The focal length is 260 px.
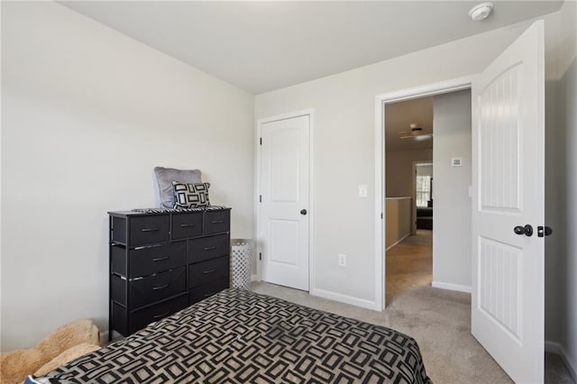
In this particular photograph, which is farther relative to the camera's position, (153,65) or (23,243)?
(153,65)

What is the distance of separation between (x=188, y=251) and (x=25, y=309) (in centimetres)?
104

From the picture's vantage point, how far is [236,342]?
1.01 m

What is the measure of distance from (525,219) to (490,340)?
3.06 ft

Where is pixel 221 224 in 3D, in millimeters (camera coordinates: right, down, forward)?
(-648, 309, 2504)

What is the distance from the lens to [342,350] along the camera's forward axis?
97cm

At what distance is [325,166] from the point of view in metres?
3.01

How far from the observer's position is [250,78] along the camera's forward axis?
302cm

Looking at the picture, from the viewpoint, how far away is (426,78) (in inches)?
94.3

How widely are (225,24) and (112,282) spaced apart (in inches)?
86.1

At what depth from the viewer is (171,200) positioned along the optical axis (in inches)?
91.7

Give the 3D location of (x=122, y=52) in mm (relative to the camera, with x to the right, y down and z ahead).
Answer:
(-1390, -1164, 2168)

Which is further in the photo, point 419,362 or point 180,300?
point 180,300

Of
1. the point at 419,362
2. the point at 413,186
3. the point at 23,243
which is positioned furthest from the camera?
the point at 413,186

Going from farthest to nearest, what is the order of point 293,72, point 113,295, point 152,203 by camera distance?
point 293,72 > point 152,203 > point 113,295

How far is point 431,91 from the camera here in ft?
7.79

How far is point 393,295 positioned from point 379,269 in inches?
24.3

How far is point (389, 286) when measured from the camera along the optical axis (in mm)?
3270

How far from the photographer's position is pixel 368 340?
1.04 metres

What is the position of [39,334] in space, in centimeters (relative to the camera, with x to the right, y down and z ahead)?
(-167, 96, 174)

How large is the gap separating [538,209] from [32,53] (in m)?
3.27

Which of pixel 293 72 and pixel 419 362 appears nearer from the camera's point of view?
pixel 419 362

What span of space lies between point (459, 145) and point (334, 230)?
6.29 ft
